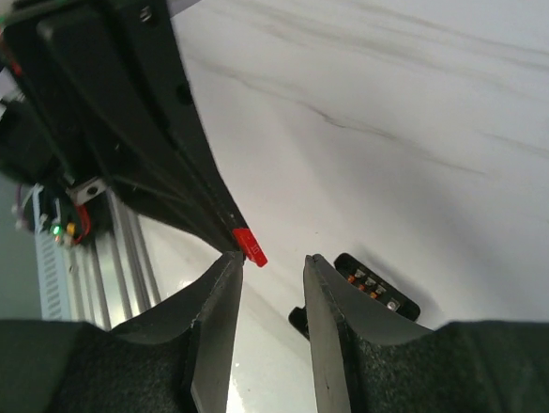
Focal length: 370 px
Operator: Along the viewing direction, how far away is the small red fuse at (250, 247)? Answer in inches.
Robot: Approximately 6.9 in
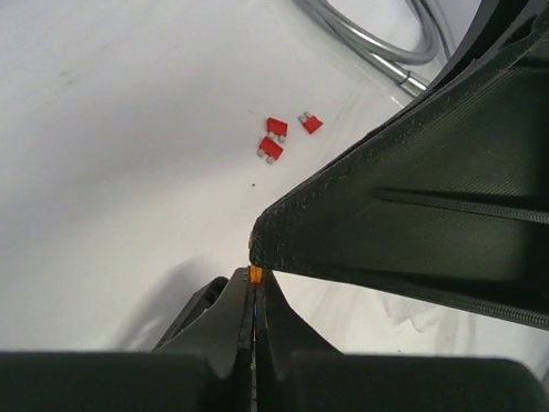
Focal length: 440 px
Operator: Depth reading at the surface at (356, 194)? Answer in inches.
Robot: Approximately 4.3 in
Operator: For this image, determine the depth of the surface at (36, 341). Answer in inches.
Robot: Approximately 8.5 in
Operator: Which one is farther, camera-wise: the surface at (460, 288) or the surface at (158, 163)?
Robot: The surface at (158, 163)
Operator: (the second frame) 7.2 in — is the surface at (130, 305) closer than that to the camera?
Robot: No
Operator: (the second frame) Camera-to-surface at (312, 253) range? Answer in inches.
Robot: Approximately 4.4 in
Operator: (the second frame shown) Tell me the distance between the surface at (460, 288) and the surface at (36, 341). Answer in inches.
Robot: Approximately 8.1 in
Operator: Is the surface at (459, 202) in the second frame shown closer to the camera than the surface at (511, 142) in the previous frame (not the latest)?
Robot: Yes
